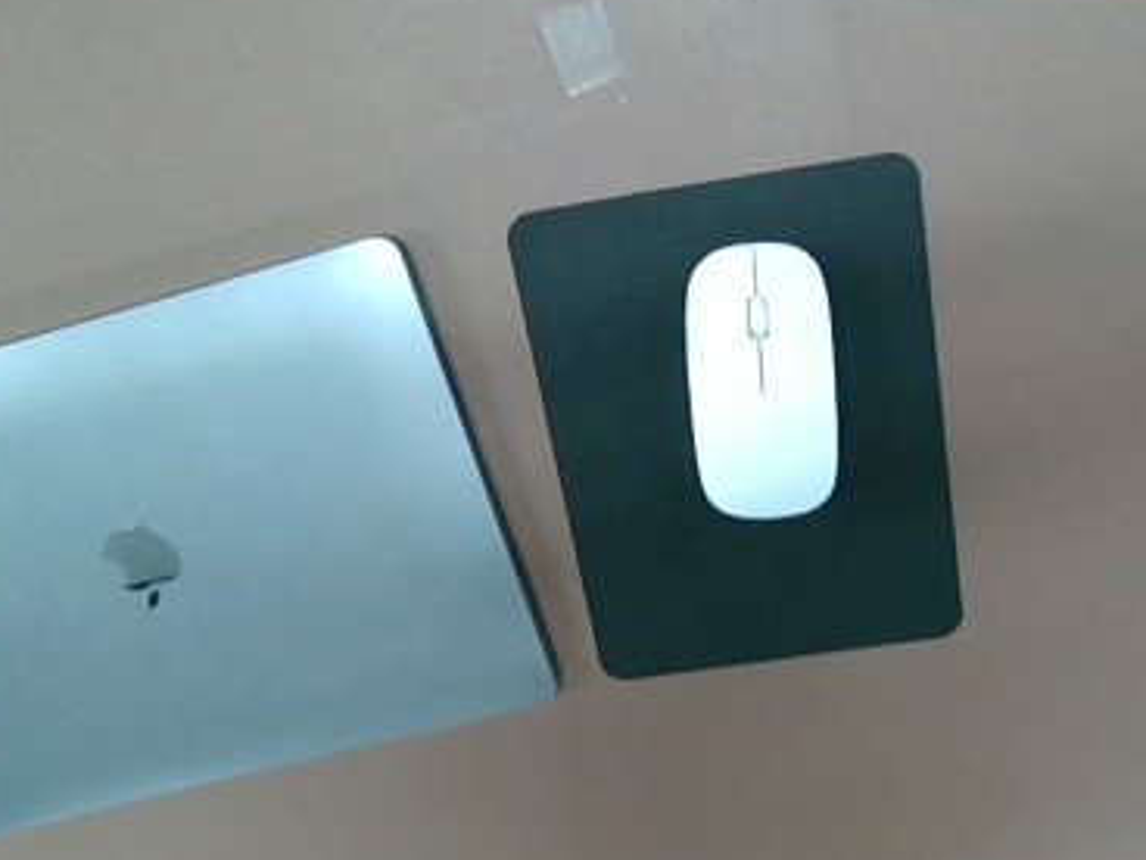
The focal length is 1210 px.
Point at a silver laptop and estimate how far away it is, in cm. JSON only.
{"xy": [151, 534], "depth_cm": 51.7}
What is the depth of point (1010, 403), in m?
0.495
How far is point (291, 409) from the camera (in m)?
0.495
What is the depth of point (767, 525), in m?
0.517
